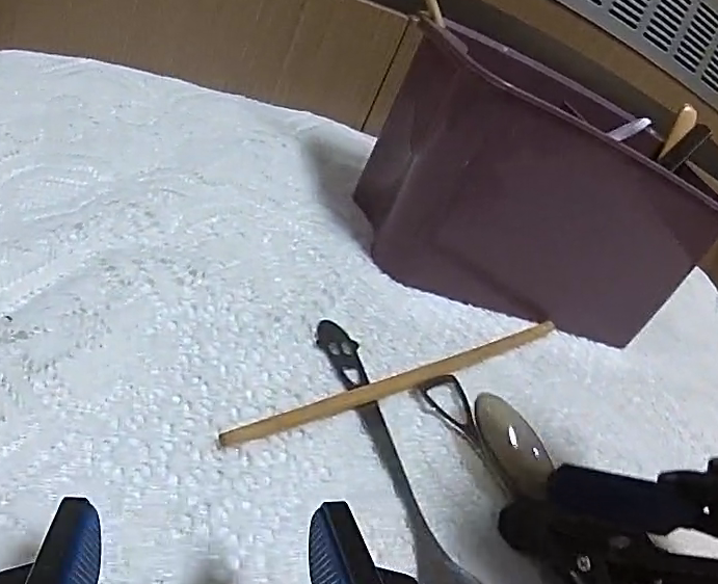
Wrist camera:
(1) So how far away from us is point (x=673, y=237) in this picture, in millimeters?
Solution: 307
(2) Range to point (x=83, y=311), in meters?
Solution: 0.193
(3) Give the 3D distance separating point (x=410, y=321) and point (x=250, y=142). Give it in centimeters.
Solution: 13.6
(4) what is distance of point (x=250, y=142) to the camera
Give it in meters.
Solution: 0.337
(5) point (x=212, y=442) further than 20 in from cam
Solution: no
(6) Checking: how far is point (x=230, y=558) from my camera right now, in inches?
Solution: 6.1
